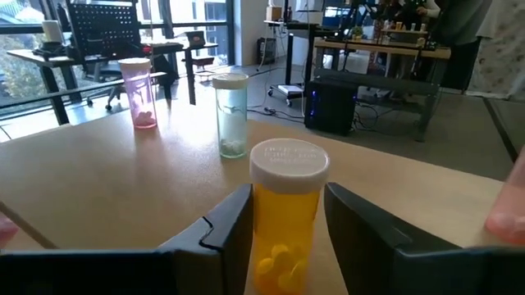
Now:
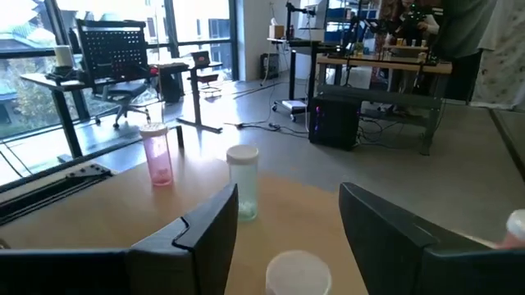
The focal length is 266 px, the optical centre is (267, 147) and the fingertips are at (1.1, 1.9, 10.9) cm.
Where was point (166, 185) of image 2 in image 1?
[149, 128]
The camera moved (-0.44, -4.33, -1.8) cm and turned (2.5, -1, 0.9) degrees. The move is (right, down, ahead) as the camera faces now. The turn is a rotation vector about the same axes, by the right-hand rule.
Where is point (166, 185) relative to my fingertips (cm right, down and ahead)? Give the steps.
In image 1: (149, 128)
Lens distortion: small
With the camera's turn undone = (149, 128) rotated by (-2.5, 1, -0.9) degrees = (155, 142)
Disparity in y = 142 - 185 = -43 px
Pixels from centre = 142 - 147 = -5 px
Depth = (focal length · move down - pixels from centre · move ahead) / disparity = (266 · (-4.33) - (-5) · (-1.8)) / (-43) = (-1151.78 - 9) / (-43) = -1160.78 / (-43) = 27.0 cm
Right of the camera = (x - centre x) · depth / focal length = (166 - 267) · 27.0 / 266 = -10.3 cm
Down from the camera = (y - centre y) · depth / focal length = (185 - 147) · 27.0 / 266 = 3.9 cm
From the fingertips = (right, down, depth) - fingertips = (-10.3, 3.9, 27.0) - (1.1, 1.9, 10.9) = (-11.4, 2.0, 16.1) cm
Is that point where the fingertips would close? no
